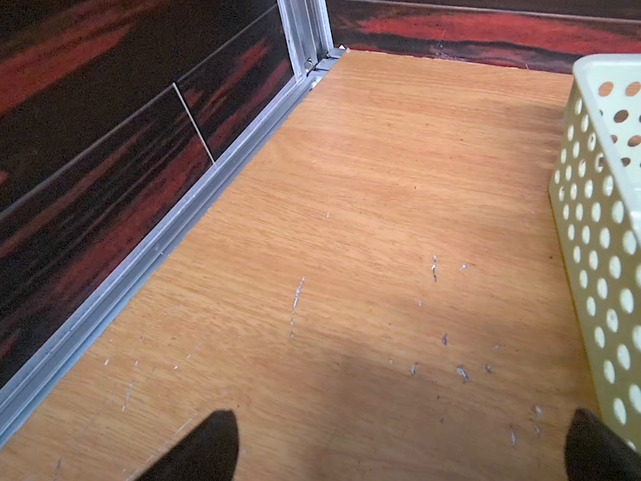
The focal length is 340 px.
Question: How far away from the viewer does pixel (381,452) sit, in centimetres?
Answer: About 15 centimeters.

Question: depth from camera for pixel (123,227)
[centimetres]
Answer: About 32 centimeters.

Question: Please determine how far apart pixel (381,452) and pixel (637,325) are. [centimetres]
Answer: About 12 centimeters.

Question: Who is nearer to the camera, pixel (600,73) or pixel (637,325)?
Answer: Pixel (637,325).

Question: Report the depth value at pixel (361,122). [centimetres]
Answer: About 31 centimeters.

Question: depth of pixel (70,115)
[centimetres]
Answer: About 27 centimeters.

